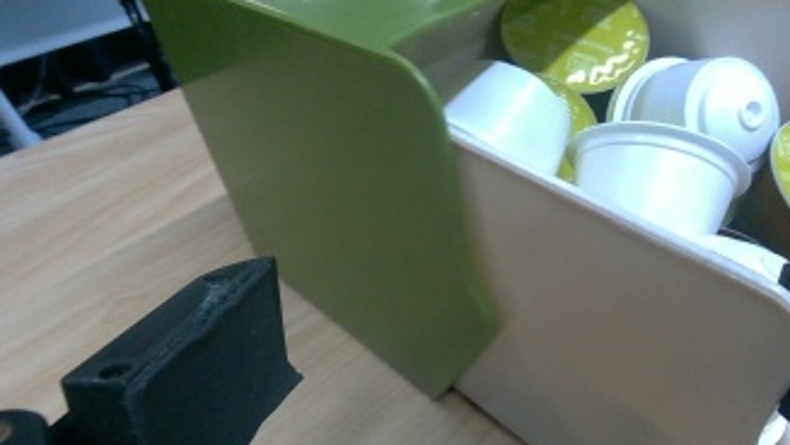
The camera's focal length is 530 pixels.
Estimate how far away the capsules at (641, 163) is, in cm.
15.1
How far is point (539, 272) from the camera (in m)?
0.10
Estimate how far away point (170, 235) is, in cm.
26.6
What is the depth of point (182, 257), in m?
0.25
